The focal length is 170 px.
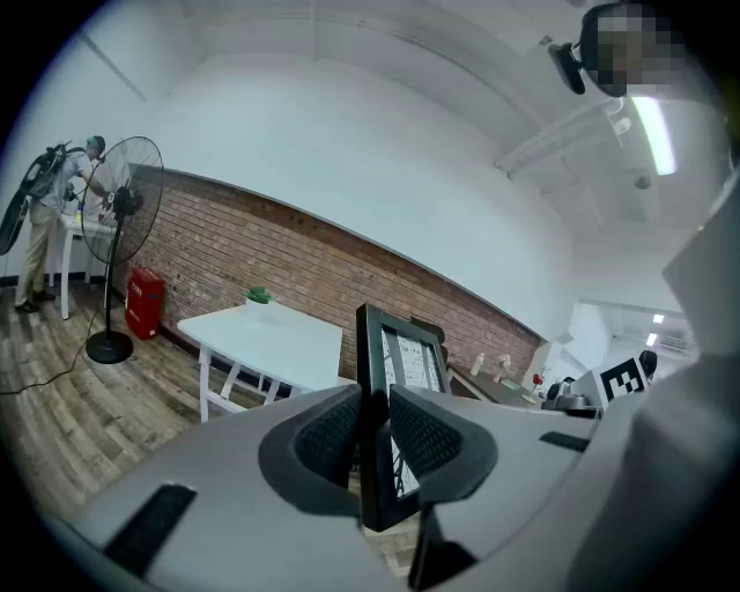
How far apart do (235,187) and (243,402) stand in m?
1.651

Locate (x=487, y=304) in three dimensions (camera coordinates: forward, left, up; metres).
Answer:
(1.552, -1.141, -0.065)

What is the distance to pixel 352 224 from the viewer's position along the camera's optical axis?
1127 mm

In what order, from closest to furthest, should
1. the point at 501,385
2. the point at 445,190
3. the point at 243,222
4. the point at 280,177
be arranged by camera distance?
1. the point at 280,177
2. the point at 243,222
3. the point at 445,190
4. the point at 501,385

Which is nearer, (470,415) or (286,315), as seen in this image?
(470,415)

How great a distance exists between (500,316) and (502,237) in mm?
807

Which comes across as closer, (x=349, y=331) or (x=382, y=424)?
(x=382, y=424)

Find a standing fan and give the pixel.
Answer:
[120, 207]

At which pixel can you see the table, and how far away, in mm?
(272,335), 709 mm

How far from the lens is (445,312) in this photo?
4.826 feet

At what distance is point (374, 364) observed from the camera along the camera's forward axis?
118 millimetres

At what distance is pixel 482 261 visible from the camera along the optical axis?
1339 millimetres

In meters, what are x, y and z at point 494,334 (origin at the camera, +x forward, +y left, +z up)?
(1.618, -1.295, -0.390)

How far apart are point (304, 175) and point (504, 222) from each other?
1.748 meters

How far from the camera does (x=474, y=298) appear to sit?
4.965 feet

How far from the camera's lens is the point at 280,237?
3.832ft

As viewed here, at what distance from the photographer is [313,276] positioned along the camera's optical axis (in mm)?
1242

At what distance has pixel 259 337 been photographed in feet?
2.101

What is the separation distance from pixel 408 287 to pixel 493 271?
0.799 m
